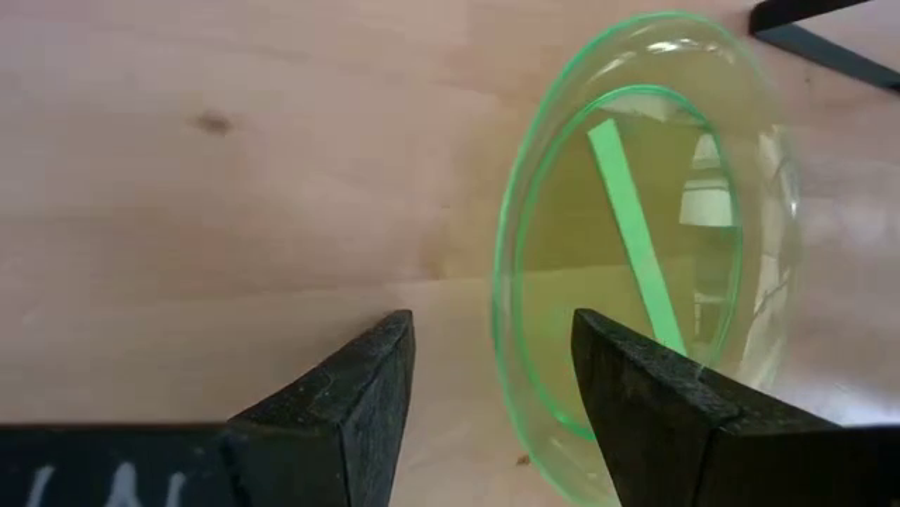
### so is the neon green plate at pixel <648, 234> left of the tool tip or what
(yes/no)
No.

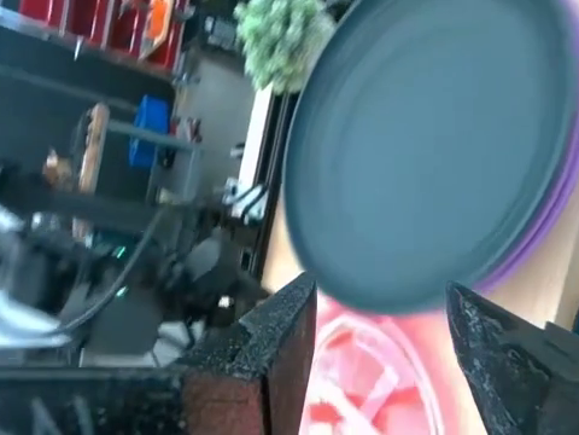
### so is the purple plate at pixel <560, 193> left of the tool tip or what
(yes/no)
No.

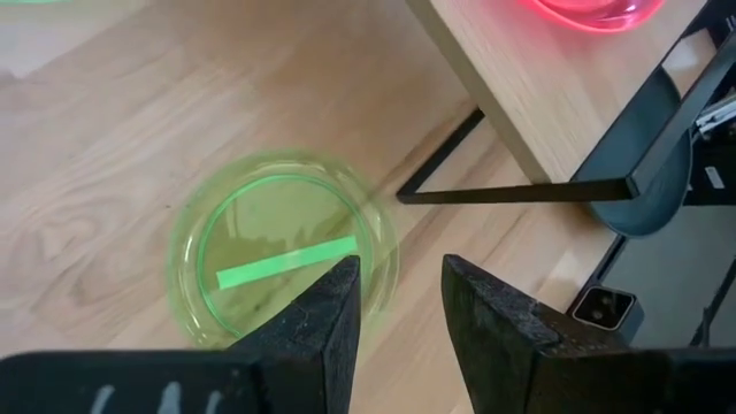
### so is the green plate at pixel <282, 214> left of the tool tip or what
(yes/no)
Yes.

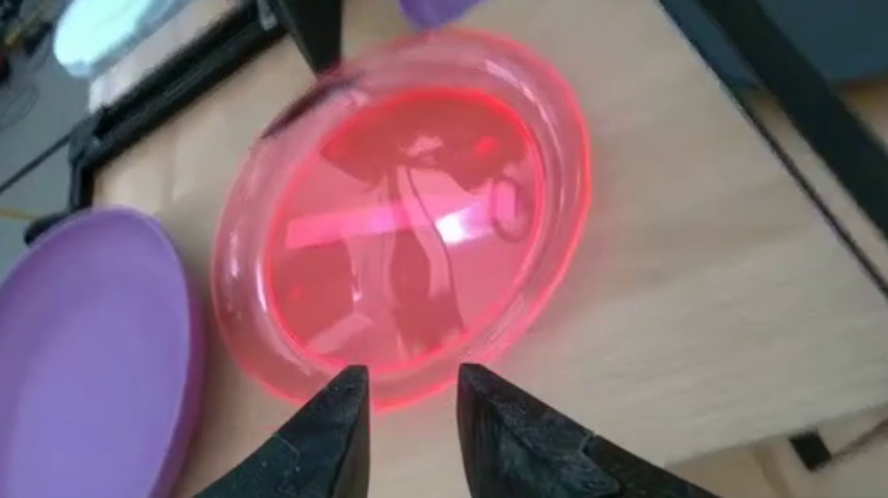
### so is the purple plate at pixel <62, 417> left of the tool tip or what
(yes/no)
Yes.

